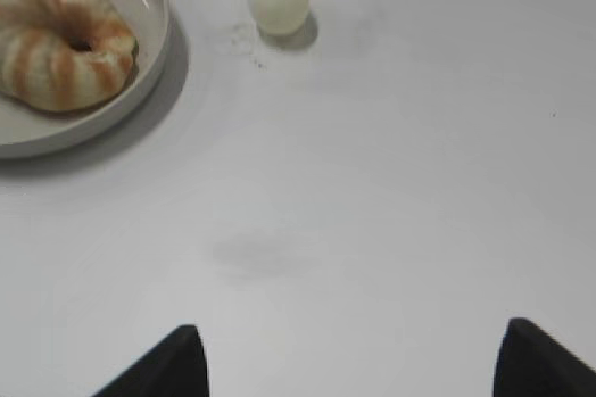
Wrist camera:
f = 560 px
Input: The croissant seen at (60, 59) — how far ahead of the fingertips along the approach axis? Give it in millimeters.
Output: 294 millimeters
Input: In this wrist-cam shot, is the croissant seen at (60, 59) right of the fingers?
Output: no
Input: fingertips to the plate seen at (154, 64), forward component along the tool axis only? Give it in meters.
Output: 0.315 meters
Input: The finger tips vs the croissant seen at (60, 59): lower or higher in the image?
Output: lower
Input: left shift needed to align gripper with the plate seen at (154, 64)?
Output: yes
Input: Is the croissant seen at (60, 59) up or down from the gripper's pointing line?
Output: up
